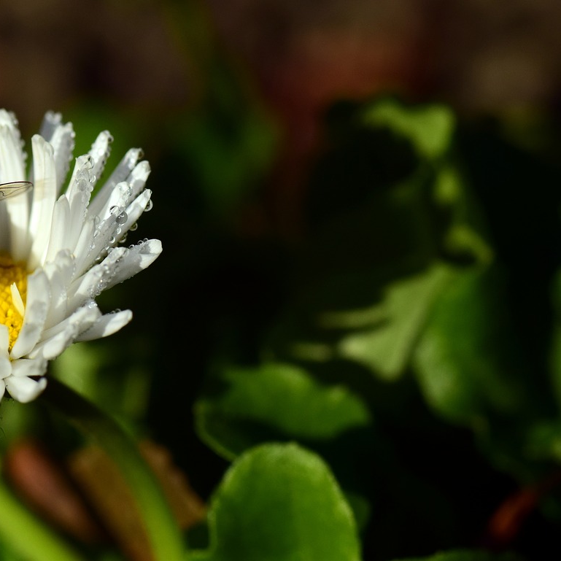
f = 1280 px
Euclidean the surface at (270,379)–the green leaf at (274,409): 0.002 m
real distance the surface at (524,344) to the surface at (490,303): 0.008 m
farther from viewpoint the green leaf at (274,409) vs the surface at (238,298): The surface at (238,298)
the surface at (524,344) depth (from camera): 0.099 m
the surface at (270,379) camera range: 0.086 m
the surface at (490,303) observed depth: 0.093 m
